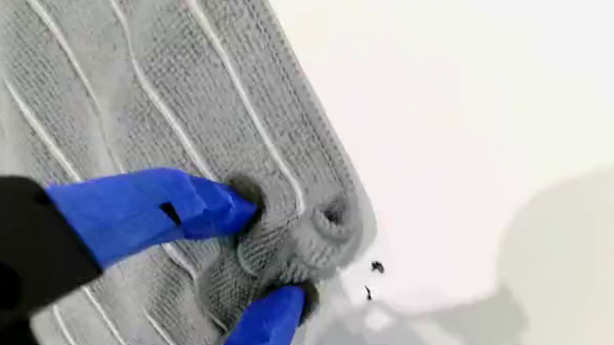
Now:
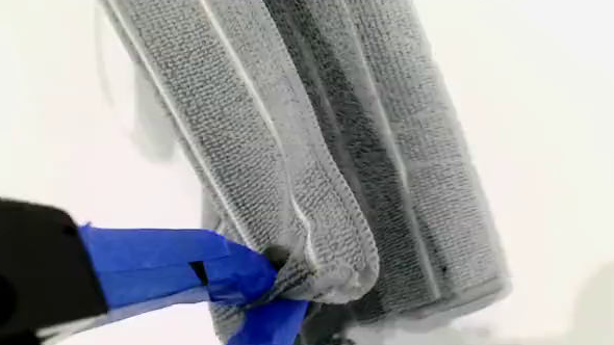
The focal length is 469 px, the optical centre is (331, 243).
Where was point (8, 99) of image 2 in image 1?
out of view
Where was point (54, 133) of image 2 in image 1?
out of view
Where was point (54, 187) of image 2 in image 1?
out of view
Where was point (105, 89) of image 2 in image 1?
out of view
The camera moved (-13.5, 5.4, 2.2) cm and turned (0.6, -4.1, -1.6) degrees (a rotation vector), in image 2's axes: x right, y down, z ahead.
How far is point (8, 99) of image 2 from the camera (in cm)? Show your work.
In image 1: out of view, so can't triangulate
Estimated depth ≈ 30.1 cm
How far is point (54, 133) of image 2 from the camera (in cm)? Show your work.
In image 1: out of view, so can't triangulate
Estimated depth ≈ 28.6 cm
